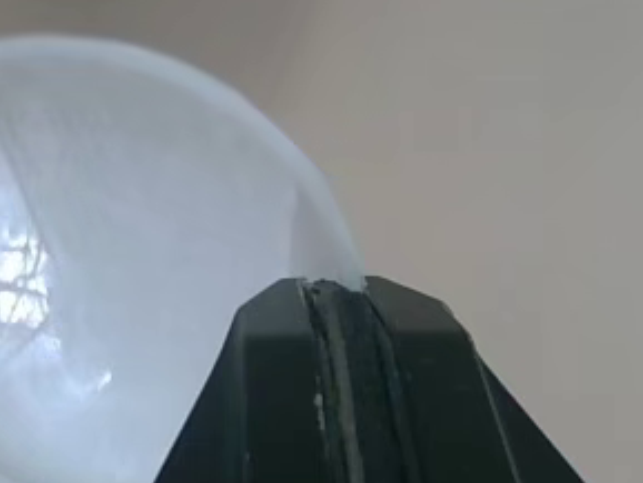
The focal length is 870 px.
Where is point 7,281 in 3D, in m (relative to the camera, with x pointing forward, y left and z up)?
(0.122, 0.045, -0.006)

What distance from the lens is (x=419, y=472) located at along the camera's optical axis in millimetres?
64

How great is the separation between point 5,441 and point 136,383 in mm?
21

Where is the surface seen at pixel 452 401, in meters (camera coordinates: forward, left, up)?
(0.070, -0.010, -0.013)

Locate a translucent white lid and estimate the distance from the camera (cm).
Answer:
(47, 294), 12.3 cm

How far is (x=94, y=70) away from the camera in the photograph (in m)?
0.121

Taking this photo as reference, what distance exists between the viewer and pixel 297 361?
0.239ft

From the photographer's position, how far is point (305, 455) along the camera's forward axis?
0.211 feet

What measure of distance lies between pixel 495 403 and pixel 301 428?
0.053 feet

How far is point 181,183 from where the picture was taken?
0.125 metres

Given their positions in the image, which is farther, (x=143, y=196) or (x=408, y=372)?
(x=143, y=196)

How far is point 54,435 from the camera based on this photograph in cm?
12.3

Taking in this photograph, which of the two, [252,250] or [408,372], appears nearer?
[408,372]

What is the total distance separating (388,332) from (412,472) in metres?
0.016

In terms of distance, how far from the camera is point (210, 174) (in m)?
0.125

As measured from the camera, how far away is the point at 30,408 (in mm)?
122

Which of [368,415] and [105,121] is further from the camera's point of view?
[105,121]
